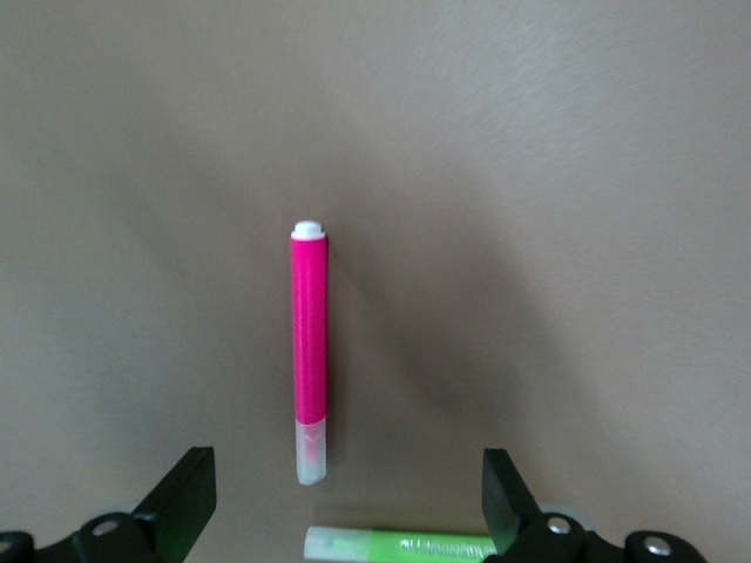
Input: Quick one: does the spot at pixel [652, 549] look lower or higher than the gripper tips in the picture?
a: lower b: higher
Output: a
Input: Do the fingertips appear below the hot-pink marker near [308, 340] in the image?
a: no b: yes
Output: b
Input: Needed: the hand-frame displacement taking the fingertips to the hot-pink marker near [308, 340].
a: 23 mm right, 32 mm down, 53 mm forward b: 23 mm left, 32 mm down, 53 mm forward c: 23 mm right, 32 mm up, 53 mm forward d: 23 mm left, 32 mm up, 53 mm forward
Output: d
